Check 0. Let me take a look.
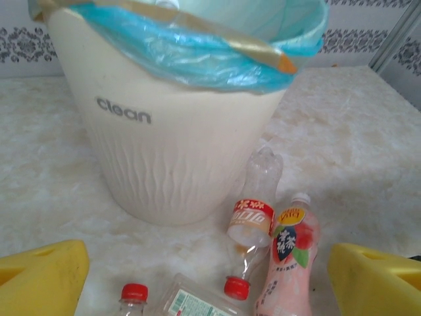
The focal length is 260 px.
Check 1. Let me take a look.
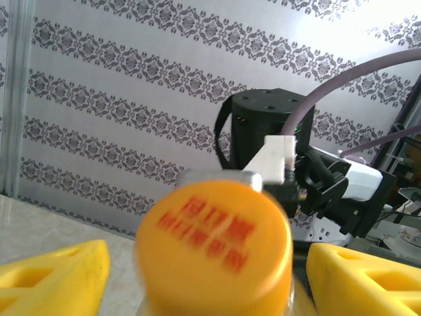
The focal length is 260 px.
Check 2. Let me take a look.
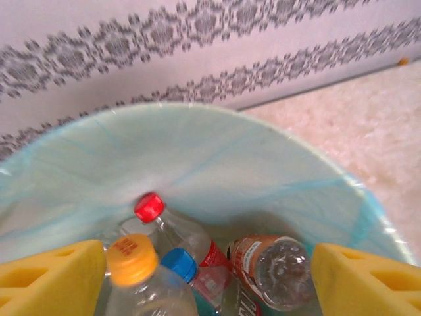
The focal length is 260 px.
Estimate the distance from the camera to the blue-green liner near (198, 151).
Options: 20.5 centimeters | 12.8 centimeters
20.5 centimeters

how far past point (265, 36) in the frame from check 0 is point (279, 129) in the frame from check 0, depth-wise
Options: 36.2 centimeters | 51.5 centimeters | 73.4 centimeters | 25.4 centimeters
25.4 centimeters

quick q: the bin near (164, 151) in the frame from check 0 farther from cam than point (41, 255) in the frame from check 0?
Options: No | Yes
Yes

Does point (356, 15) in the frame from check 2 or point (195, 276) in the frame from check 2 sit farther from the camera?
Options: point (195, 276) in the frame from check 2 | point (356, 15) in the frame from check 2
point (356, 15) in the frame from check 2

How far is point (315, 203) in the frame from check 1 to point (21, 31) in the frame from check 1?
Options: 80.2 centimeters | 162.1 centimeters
80.2 centimeters

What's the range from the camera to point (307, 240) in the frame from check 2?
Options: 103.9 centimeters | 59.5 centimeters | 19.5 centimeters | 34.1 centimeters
19.5 centimeters

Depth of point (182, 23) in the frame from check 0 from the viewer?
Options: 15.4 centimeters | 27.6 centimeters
15.4 centimeters

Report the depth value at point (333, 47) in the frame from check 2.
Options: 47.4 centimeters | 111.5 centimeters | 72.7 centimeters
47.4 centimeters

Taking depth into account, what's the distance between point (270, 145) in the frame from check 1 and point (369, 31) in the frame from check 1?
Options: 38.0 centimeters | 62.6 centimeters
62.6 centimeters

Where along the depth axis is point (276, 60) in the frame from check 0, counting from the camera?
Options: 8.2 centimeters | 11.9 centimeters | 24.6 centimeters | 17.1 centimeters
17.1 centimeters

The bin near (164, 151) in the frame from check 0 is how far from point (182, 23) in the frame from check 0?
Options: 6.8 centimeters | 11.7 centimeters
11.7 centimeters

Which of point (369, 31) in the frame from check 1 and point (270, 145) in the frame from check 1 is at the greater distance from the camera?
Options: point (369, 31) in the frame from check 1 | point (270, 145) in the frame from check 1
point (369, 31) in the frame from check 1

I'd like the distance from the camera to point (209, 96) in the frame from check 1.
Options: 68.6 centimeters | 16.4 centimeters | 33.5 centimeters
68.6 centimeters

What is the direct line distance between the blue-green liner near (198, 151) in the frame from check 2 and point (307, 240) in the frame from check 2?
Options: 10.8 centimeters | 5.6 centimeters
10.8 centimeters

